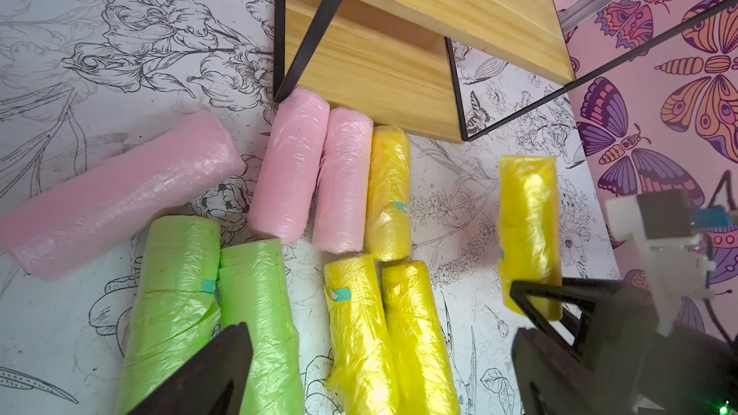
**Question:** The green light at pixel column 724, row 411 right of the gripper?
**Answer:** Yes.

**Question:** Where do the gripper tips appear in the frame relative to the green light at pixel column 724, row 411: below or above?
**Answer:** Above.

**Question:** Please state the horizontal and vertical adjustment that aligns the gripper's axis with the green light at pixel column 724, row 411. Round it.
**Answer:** 0.20 metres to the right and 0.11 metres down.

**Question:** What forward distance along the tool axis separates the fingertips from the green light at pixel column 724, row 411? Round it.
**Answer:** 0.03 metres.

